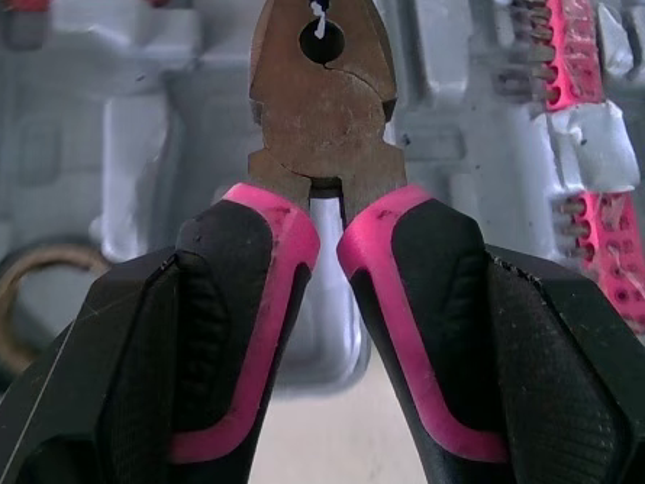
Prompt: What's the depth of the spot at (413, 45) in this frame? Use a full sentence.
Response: From the viewpoint of this photo, the spot at (413, 45) is 20.0 cm away.

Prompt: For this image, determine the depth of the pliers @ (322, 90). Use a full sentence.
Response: As far as I can tell, the pliers @ (322, 90) are 10.9 cm from the camera.

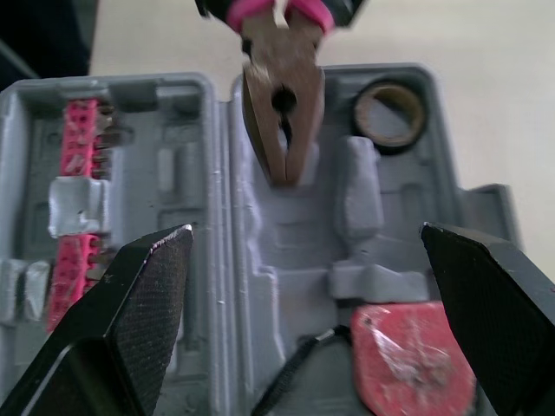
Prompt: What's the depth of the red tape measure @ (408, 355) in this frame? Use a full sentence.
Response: From the viewpoint of this photo, the red tape measure @ (408, 355) is 15.9 cm away.

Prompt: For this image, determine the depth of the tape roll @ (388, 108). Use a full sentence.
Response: As far as I can tell, the tape roll @ (388, 108) is 20.0 cm from the camera.

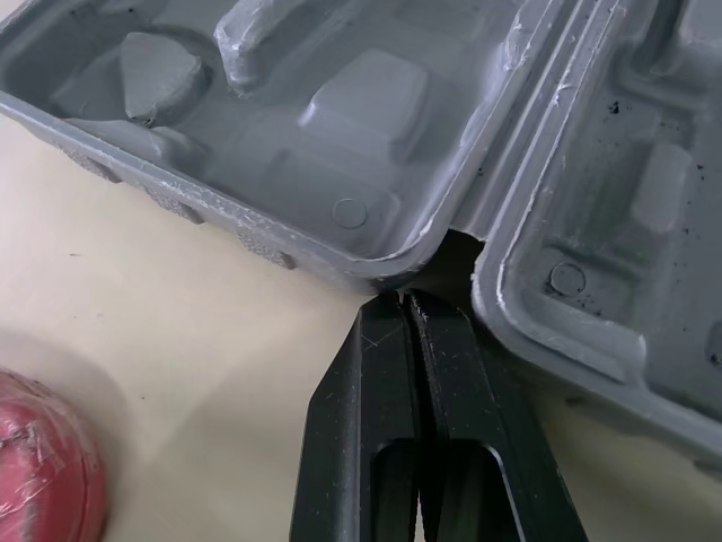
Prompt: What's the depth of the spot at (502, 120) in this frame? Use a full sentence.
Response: From the viewpoint of this photo, the spot at (502, 120) is 9.6 cm away.

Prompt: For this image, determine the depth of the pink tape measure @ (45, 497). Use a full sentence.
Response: As far as I can tell, the pink tape measure @ (45, 497) is 7.8 cm from the camera.

